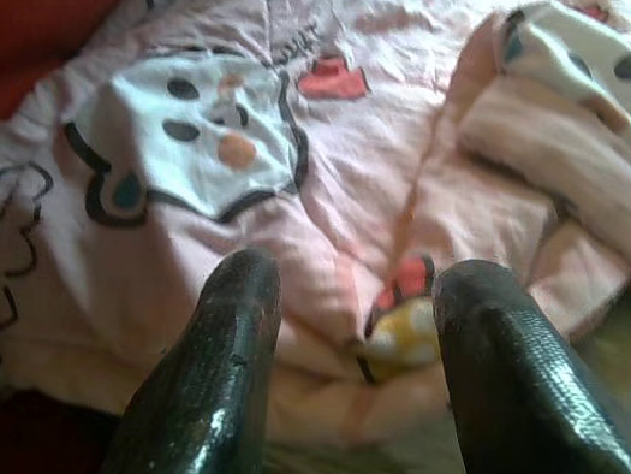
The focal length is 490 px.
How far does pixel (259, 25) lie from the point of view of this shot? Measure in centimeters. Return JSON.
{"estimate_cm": 43}
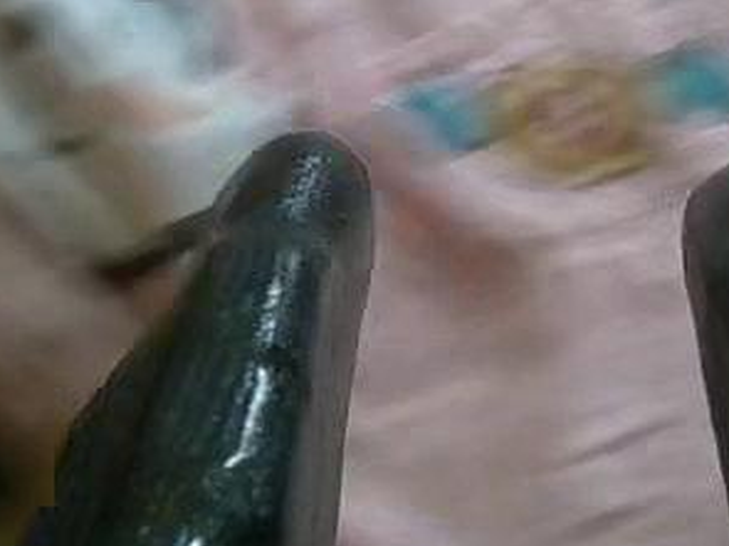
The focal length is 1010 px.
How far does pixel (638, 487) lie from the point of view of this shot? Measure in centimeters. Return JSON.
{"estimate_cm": 28}
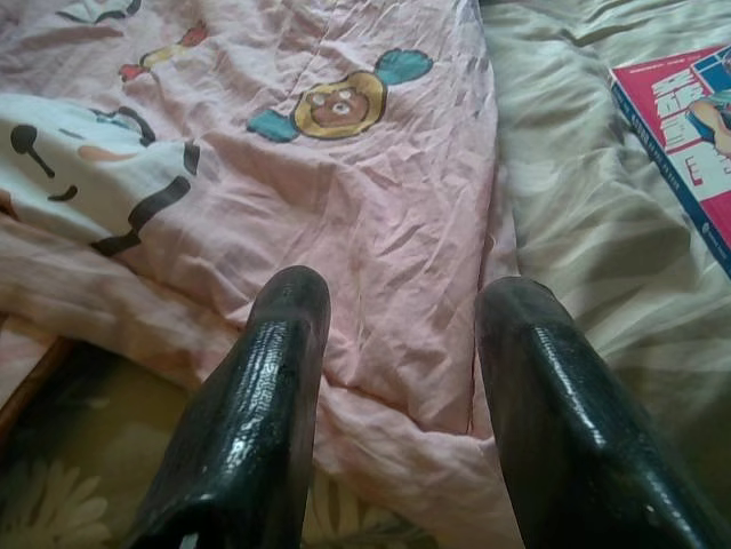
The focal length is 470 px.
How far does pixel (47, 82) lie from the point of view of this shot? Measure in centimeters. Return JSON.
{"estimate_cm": 50}
